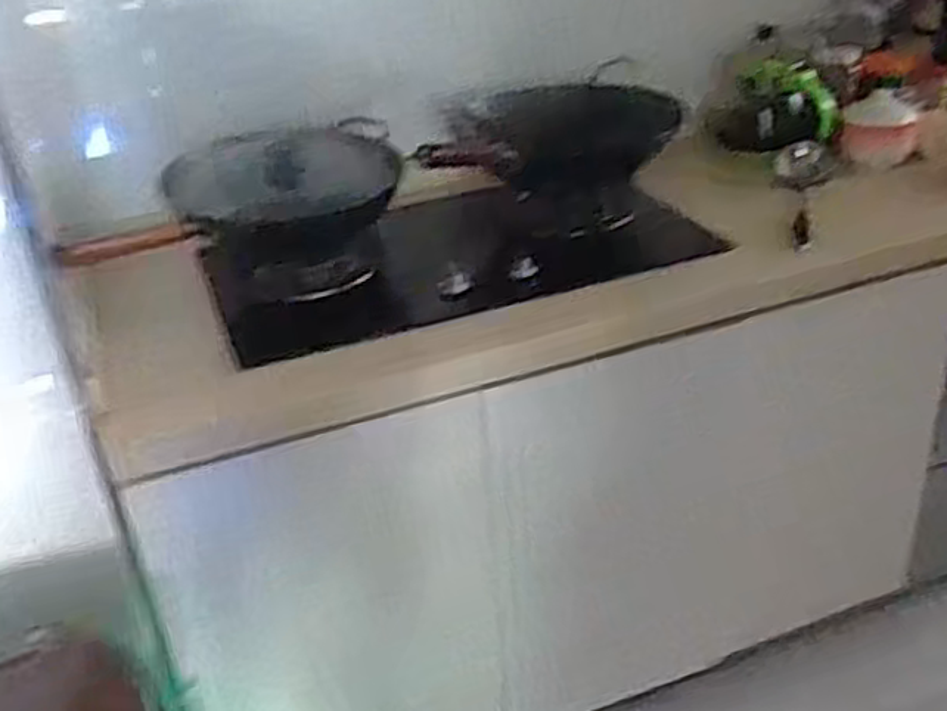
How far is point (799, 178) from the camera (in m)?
1.413
